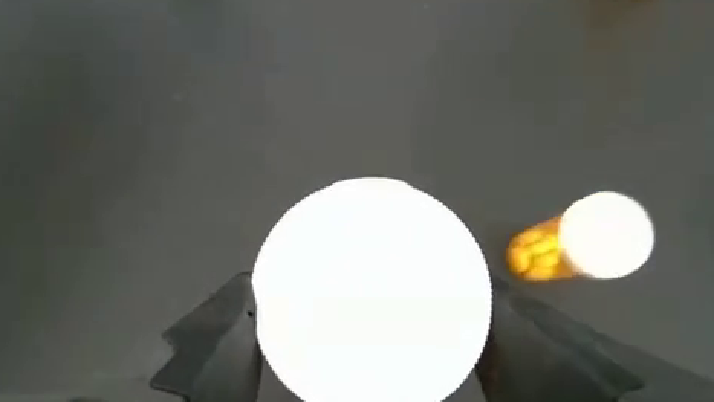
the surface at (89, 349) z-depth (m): 0.198
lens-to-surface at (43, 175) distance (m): 0.214
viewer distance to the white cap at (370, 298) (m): 0.092
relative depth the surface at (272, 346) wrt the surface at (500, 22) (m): -0.157
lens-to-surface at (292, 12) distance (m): 0.241
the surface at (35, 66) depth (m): 0.226
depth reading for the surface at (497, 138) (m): 0.233
